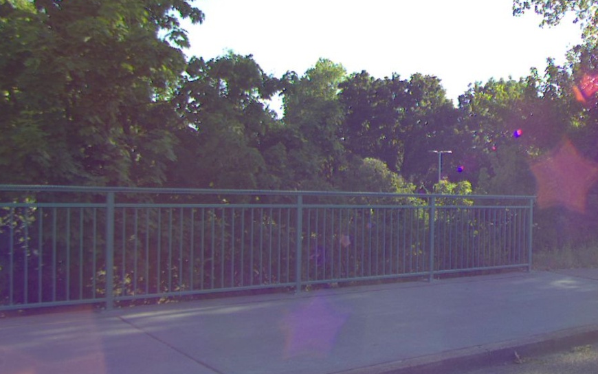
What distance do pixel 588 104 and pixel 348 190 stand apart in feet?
32.6

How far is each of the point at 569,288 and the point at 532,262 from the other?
2.08 m

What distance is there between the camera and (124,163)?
991 centimetres

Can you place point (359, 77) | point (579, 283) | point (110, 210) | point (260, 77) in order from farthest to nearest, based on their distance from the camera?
point (359, 77) → point (260, 77) → point (579, 283) → point (110, 210)

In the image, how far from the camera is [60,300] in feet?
28.6

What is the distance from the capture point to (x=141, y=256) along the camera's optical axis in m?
9.54

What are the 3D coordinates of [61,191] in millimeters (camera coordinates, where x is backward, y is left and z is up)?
(-8364, 2698, -50)

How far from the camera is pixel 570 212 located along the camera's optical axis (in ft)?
58.4

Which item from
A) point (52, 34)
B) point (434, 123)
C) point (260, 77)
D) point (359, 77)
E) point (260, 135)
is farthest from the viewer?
point (359, 77)

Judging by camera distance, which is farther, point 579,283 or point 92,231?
point 579,283

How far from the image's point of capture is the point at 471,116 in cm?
5700

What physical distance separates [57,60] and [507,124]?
47.8 ft

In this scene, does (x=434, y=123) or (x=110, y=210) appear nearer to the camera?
(x=110, y=210)

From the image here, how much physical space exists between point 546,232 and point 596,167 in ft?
8.35

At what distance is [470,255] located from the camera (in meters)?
12.3

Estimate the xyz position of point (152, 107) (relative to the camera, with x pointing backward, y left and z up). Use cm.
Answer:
(-1143, 231, 122)

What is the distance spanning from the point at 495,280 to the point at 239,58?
17.2 feet

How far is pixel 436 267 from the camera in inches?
441

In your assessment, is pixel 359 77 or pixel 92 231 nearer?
pixel 92 231

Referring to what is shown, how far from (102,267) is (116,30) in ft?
10.0

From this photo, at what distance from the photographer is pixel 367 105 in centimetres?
6450

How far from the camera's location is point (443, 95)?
6015 cm

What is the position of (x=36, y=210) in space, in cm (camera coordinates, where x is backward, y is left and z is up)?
(-828, 295, -26)
